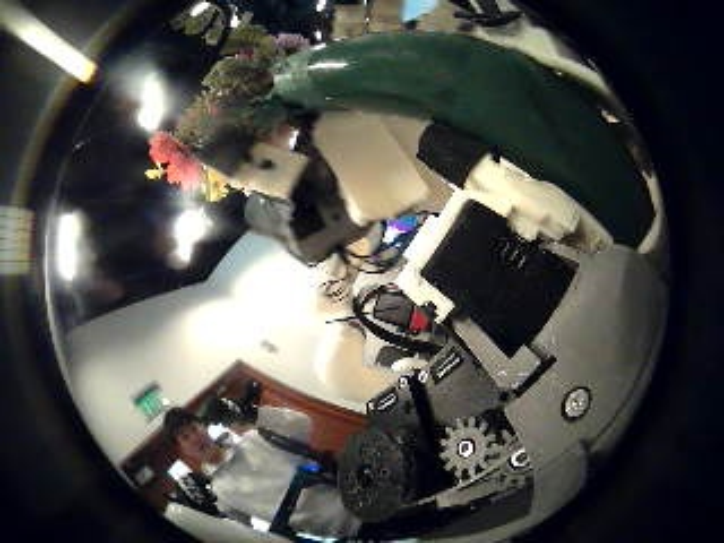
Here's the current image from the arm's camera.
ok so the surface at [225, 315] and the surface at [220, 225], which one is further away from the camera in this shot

the surface at [220, 225]

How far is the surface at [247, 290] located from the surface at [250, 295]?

0.09 m

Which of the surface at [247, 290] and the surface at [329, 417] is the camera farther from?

the surface at [247, 290]

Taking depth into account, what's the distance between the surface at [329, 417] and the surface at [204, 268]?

2.77 m

